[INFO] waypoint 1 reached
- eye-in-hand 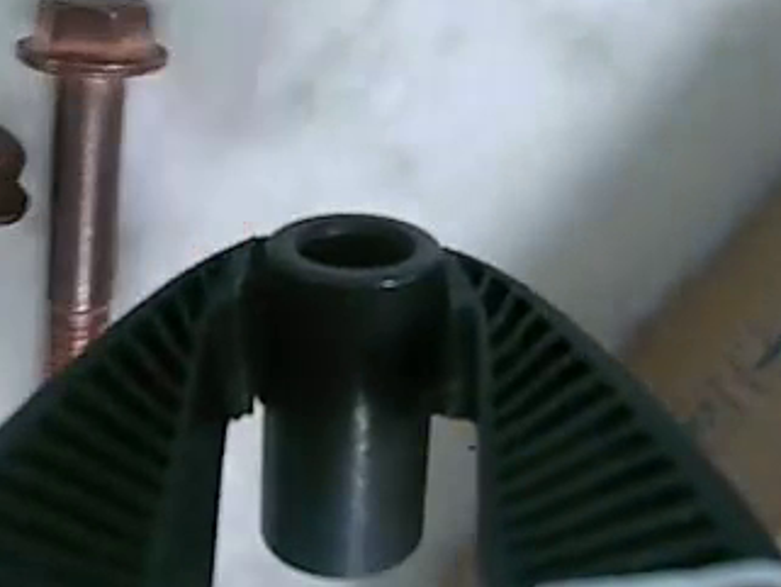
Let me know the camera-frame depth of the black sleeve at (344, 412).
12.0 cm
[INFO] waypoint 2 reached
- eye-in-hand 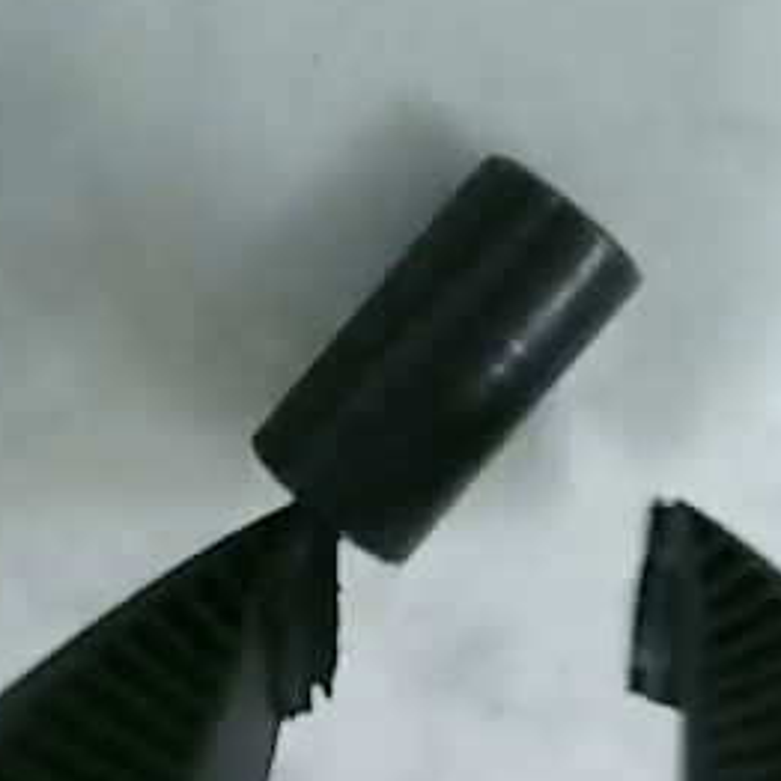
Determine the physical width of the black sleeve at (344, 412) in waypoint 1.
2.2 cm
